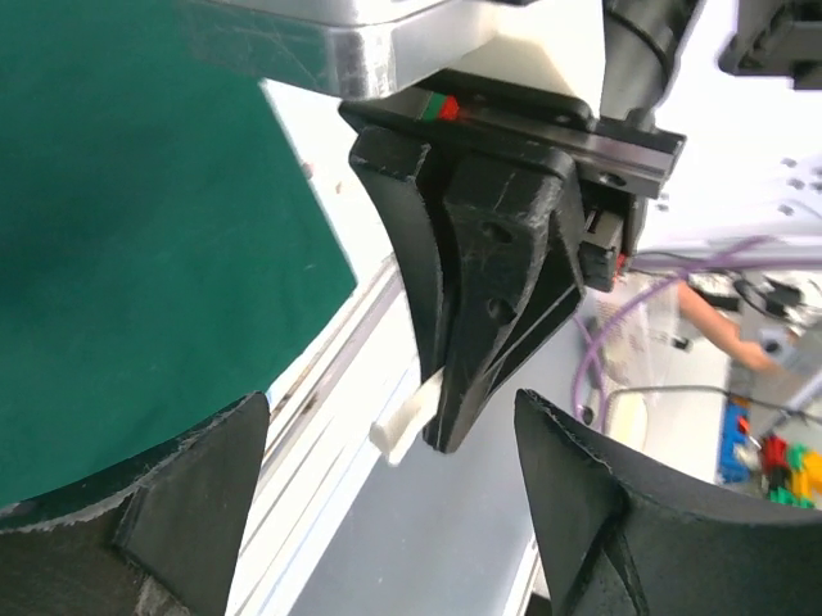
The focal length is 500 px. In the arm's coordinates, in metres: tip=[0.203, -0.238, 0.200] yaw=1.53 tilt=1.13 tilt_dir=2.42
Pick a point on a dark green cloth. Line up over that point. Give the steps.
Dark green cloth: pixel (172, 262)
Spot straight below the gripper: (108, 344)
Gap right in the picture ≈ 0.035 m
Gap up in the picture ≈ 0.043 m
Picture right, in the arm's axes = (cos(yaw), sin(yaw)) = (cos(1.53), sin(1.53)) = (0.041, 0.999)
Picture up, in the arm's axes = (-sin(yaw), cos(yaw)) = (-0.999, 0.041)
Move = gap right × picture right + gap up × picture up = 0.035 × (0.041, 0.999) + 0.043 × (-0.999, 0.041) = (-0.042, 0.037) m
New position = tip + move = (0.203, -0.238) + (-0.042, 0.037) = (0.161, -0.201) m
Distance to move = √((-0.042)² + 0.037²) = 0.056 m
Lined up already (within 0.02 m)? 0.056 ≥ 0.02, so no
